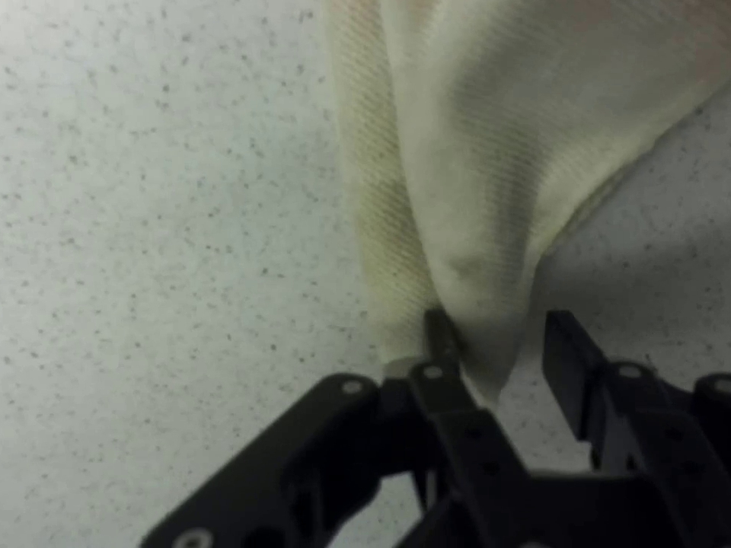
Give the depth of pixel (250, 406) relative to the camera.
The image puts pixel (250, 406) at a depth of 206 millimetres.

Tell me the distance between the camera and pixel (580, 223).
The estimated depth of pixel (580, 223) from the camera is 171 millimetres.

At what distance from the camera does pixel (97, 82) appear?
From where the picture was taken, pixel (97, 82) is about 152 millimetres away.

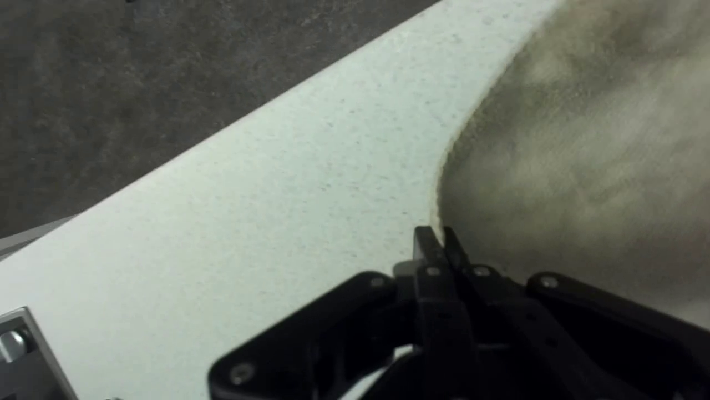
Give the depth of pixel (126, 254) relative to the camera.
The image puts pixel (126, 254) at a depth of 419 millimetres.

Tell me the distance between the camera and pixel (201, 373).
The estimated depth of pixel (201, 373) from the camera is 422 millimetres.

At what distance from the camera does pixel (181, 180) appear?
From where the picture was taken, pixel (181, 180) is about 349 millimetres away.

